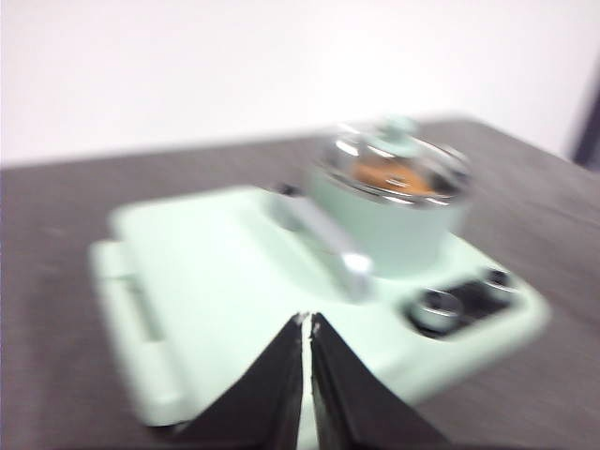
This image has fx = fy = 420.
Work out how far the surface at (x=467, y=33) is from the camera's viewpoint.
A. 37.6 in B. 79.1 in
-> A
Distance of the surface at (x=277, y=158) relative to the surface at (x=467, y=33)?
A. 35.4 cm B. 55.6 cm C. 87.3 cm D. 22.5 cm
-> B
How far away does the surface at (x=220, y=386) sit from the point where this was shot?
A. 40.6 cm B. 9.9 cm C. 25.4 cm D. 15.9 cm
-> C
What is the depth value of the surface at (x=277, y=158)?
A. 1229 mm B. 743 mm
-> B
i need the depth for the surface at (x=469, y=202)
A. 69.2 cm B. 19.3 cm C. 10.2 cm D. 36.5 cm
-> A
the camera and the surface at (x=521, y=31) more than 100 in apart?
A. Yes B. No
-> B
